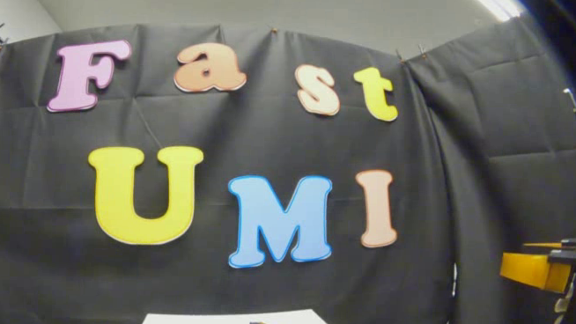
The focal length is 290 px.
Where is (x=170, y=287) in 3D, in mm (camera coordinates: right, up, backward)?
(-315, -407, -673)

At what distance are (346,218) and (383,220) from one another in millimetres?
173

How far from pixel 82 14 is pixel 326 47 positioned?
7.351 ft

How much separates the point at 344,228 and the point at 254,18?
2180 mm

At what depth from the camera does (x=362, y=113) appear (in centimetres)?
121.1

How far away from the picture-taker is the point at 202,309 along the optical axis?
69.1cm

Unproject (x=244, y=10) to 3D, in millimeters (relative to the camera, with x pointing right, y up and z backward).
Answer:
(-226, 1528, -2160)

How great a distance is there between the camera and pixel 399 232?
1.047 meters

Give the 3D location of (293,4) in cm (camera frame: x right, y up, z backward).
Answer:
(20.8, 153.4, -211.9)

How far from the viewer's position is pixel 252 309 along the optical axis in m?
0.753

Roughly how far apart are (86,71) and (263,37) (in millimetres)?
777

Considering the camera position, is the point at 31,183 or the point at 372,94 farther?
the point at 372,94

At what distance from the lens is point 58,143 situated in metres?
0.657

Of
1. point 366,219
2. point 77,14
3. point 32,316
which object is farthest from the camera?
point 77,14

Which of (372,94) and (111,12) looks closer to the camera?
(372,94)

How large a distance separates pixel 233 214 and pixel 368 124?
0.742m

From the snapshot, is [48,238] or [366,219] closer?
[48,238]

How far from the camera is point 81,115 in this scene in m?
0.726

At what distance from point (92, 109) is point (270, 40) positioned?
2.769 feet

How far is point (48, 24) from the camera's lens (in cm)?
156.9

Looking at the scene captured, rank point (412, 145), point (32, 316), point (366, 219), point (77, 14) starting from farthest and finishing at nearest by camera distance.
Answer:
point (77, 14) > point (412, 145) > point (366, 219) > point (32, 316)

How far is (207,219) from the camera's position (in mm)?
789

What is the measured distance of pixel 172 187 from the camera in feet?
2.550
